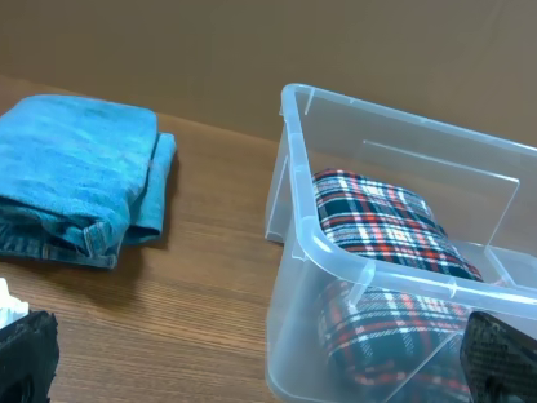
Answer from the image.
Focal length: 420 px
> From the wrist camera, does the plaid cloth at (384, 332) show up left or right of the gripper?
right
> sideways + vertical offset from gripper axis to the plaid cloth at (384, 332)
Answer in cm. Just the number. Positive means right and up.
[7, -10]
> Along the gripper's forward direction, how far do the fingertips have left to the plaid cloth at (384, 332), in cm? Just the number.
10
